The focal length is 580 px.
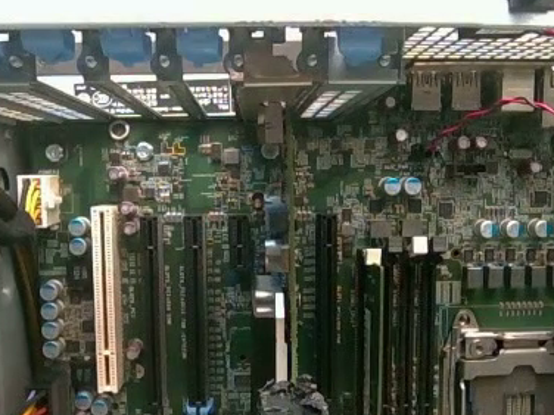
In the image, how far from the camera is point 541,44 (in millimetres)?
212

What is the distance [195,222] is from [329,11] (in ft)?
0.53

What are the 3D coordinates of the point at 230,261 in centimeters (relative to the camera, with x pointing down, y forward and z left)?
(2.5, 27.2, 2.2)

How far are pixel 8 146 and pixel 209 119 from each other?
0.09 m

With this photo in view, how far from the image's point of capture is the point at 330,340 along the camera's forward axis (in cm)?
27.5

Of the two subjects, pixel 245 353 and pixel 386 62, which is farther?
pixel 245 353

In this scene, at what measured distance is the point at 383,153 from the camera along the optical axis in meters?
0.28

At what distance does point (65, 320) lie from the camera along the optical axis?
270mm

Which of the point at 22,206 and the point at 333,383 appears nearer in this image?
the point at 22,206

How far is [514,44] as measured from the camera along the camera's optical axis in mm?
211

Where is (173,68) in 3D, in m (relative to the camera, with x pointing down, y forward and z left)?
(-0.038, 0.161, 0.029)

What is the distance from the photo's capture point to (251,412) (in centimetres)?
27.4

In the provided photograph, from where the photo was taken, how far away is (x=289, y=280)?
0.691 feet

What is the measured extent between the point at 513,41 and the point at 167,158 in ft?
0.50

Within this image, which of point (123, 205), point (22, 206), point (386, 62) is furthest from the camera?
point (123, 205)

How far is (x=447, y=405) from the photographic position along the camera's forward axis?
278 mm

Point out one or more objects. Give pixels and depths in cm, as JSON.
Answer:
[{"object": "green motherboard", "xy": [528, 189], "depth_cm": 27.9}, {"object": "thin black gpu", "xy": [277, 256], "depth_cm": 21.5}]

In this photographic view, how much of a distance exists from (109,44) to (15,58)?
0.100 feet
